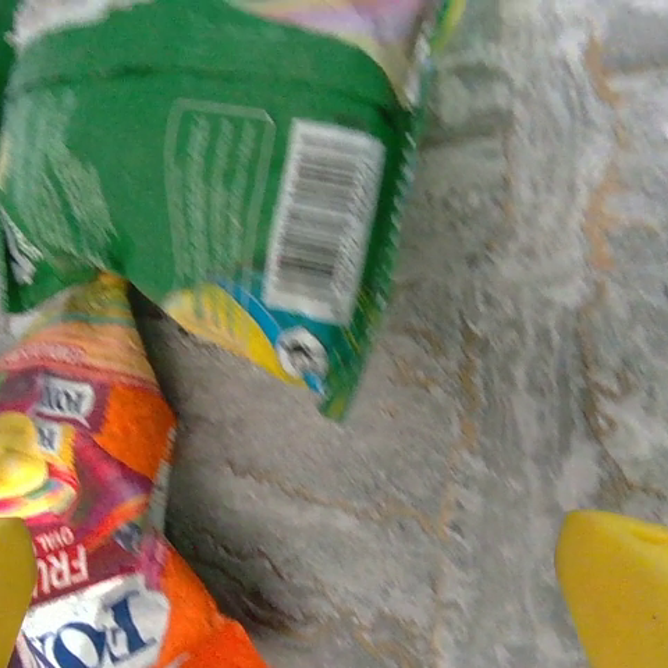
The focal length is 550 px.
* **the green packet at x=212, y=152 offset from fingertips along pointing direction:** 39 millimetres
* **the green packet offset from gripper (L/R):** left 16 millimetres
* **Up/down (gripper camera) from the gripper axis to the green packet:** up
